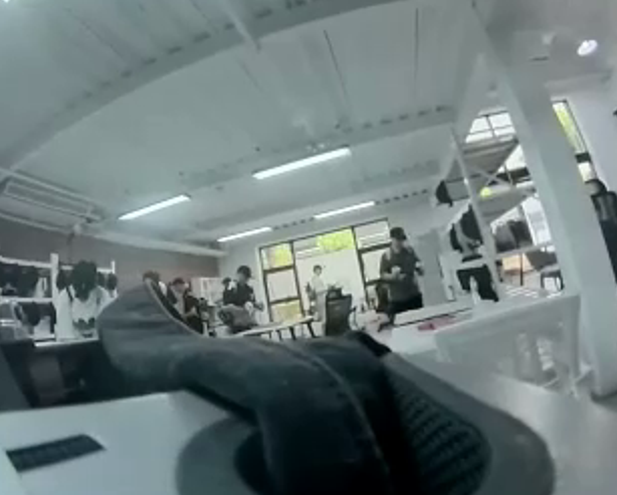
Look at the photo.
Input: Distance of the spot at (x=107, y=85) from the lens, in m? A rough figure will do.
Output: 2.2 m.
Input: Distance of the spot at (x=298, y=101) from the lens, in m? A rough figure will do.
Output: 2.9 m.
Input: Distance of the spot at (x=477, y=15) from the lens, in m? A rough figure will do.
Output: 1.6 m.
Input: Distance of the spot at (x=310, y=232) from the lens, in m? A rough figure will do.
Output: 5.0 m.
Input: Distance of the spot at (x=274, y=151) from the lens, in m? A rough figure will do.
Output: 3.8 m.
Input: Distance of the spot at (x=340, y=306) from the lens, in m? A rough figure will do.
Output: 4.2 m.
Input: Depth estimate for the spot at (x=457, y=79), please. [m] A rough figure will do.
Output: 2.6 m.
